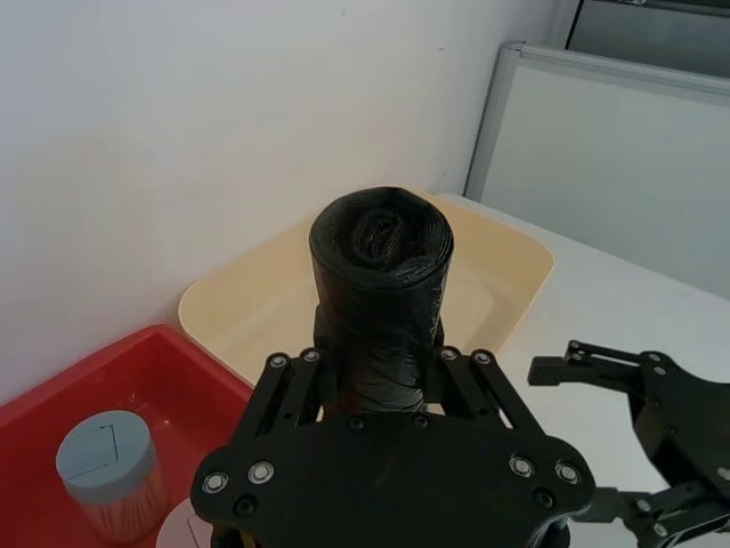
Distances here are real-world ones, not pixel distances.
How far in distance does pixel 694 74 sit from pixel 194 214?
33.18 inches

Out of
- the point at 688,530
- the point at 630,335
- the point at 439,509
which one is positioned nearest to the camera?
the point at 439,509

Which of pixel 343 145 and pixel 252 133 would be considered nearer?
pixel 252 133

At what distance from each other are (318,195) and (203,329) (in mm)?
202

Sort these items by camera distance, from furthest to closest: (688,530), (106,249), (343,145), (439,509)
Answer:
(343,145), (106,249), (688,530), (439,509)

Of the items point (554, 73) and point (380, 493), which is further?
point (554, 73)

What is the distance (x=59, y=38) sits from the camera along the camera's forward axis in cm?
24.8

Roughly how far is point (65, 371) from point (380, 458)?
30.8 centimetres

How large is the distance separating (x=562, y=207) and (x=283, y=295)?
67.4 cm

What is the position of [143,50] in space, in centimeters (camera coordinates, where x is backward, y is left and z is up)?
(-28.9, 14.3, 14.6)

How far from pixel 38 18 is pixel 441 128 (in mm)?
599

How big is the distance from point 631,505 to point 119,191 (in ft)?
1.15

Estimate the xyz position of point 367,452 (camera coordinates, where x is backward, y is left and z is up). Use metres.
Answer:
(-0.110, -0.001, -0.044)

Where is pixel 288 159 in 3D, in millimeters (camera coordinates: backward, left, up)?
(-449, 76, 116)

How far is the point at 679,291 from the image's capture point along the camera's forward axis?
0.72 meters

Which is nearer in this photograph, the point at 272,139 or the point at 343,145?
the point at 272,139

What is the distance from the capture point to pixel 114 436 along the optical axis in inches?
10.61

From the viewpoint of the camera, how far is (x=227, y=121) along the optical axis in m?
0.37

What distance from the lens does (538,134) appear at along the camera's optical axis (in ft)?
2.93

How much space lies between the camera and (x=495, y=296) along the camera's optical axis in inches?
24.01

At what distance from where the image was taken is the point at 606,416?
1.573ft

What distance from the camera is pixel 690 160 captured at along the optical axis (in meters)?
0.80

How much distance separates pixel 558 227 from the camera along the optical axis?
949 millimetres
